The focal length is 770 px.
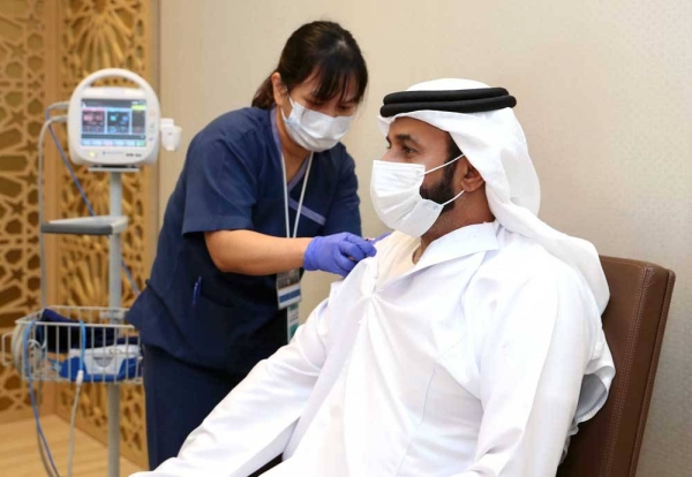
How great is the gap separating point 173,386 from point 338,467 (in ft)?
2.59

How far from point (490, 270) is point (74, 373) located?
4.38 ft

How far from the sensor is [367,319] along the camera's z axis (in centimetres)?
152

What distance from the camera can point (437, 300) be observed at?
1406 millimetres

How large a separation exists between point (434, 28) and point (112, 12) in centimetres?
207

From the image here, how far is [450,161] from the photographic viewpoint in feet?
4.72

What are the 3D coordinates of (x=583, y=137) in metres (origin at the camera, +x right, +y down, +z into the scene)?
(0.53, -0.22, 1.71)

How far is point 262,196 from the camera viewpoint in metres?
2.02

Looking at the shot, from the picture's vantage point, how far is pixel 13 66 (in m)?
3.89

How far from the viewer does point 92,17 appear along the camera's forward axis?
374 cm

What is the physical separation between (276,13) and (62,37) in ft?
6.09

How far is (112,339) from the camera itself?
228 centimetres

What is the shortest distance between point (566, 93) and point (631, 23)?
208 millimetres

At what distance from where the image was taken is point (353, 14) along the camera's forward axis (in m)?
2.33

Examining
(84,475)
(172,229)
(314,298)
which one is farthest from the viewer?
(84,475)

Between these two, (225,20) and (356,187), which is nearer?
(356,187)

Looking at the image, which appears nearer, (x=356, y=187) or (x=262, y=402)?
(x=262, y=402)

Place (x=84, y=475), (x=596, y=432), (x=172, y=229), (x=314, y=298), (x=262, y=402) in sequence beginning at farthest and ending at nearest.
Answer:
(x=84, y=475)
(x=314, y=298)
(x=172, y=229)
(x=262, y=402)
(x=596, y=432)

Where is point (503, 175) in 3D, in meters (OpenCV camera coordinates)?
(0.28, -0.11, 1.38)

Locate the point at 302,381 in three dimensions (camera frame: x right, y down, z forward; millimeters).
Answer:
(-95, 316, 1690)

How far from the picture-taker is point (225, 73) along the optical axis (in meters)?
2.90

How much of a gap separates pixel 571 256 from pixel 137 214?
2.53 meters

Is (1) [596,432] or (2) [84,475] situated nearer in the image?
(1) [596,432]
